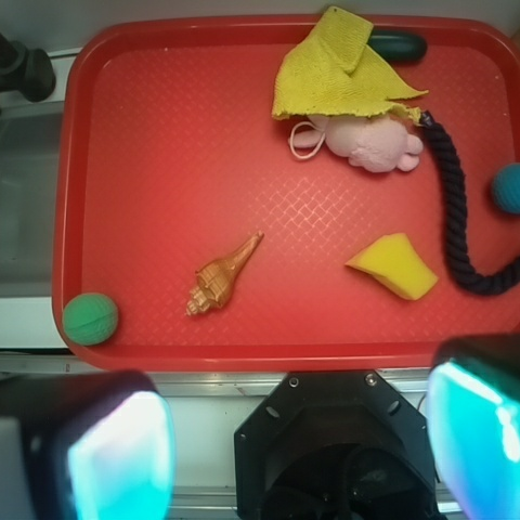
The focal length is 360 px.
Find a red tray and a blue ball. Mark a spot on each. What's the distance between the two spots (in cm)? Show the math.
Red tray: at (170, 130), depth ≈ 30.2 cm
Blue ball: at (516, 186), depth ≈ 27.8 cm
Offset across the image ≈ 28.9 cm
Depth offset = 30.2 − 27.8 = 2.4 cm
Total distance = √(offset across the image² + depth offset²) = √(28.9² + 2.4²) = 29.0 cm
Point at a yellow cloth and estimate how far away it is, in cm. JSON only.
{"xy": [336, 72], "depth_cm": 28.0}
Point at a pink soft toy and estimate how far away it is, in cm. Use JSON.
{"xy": [375, 144], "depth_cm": 27.7}
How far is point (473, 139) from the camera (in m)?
0.31
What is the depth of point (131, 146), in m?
0.30
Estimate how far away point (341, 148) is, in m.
0.29
